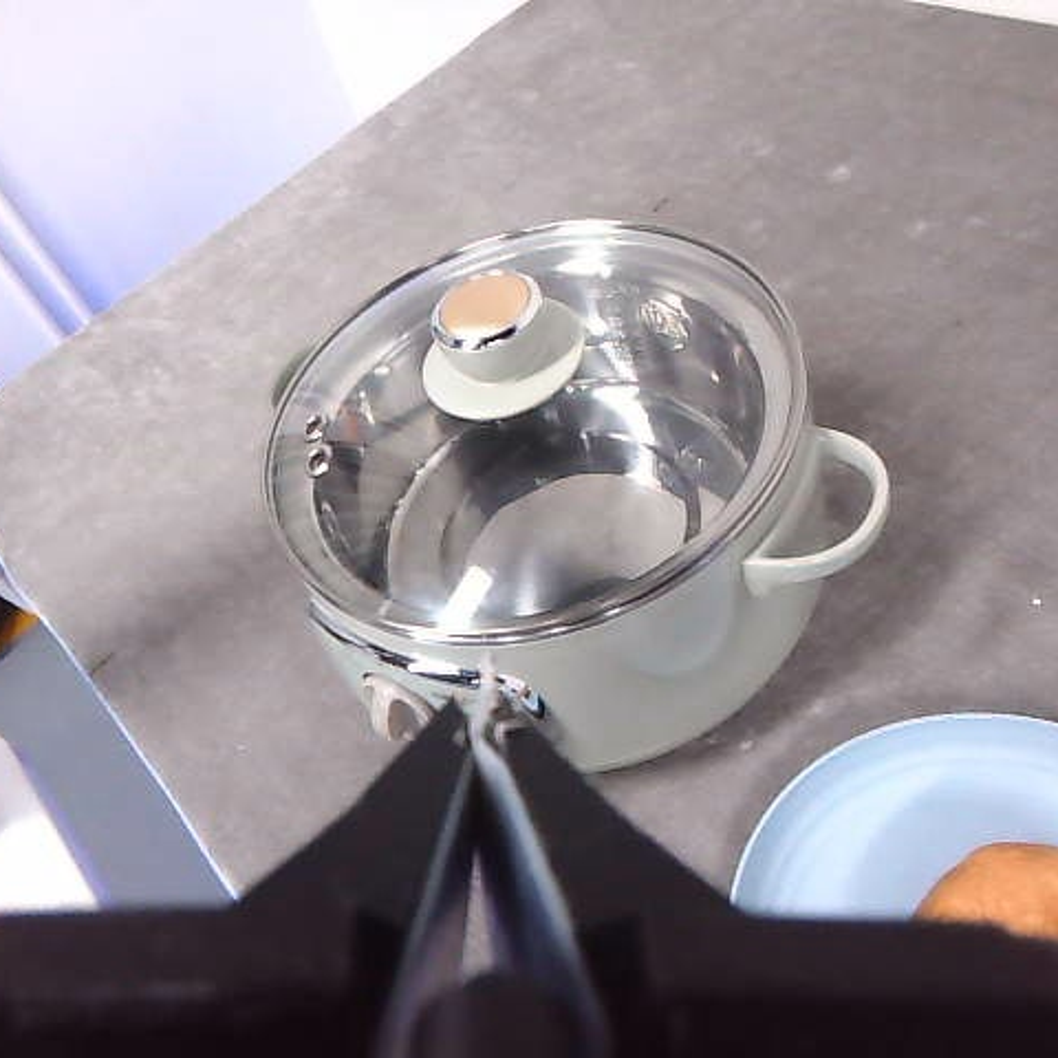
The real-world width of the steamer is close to 22.8cm.
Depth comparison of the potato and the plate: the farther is the plate.
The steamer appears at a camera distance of 38.0cm.
